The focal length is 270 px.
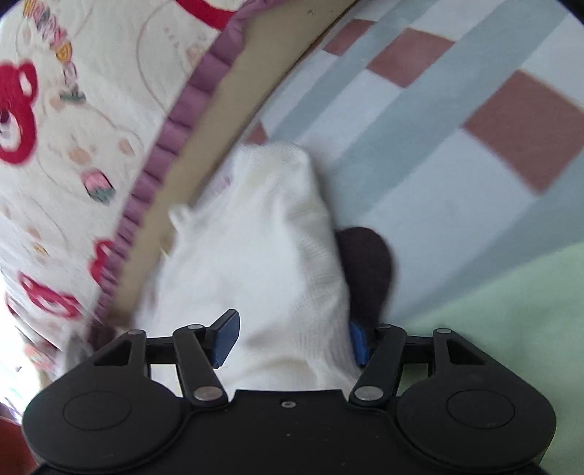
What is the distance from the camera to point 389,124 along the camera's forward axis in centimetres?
16.8

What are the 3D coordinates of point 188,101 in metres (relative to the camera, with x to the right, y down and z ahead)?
(-0.142, -0.222, 0.330)

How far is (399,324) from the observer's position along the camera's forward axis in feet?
0.420

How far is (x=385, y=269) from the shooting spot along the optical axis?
0.473 feet

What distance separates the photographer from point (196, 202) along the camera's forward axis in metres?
0.470

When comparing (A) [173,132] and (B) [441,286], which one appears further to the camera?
(A) [173,132]

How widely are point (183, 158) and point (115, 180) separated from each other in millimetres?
137

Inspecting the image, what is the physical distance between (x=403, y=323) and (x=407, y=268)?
29 millimetres

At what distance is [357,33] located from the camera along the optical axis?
0.771 feet

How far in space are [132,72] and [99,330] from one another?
2.199ft

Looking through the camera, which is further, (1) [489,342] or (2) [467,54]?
(2) [467,54]

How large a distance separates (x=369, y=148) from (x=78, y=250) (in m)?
0.638

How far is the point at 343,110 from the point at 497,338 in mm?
211

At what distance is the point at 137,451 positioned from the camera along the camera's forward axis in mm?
36

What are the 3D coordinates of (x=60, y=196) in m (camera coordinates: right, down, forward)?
(-0.449, -0.115, 0.390)

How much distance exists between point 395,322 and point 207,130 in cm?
39.2

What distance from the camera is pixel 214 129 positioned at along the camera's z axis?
0.389 meters

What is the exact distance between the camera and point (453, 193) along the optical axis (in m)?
0.122

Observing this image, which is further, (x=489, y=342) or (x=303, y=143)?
(x=303, y=143)

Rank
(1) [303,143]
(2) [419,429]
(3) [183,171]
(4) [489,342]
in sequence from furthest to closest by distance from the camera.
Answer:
(3) [183,171], (1) [303,143], (4) [489,342], (2) [419,429]

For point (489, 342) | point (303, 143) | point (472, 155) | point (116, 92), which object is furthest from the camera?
point (116, 92)

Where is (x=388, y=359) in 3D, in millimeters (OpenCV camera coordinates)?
(29, 30, 71)

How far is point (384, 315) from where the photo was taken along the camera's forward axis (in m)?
0.137
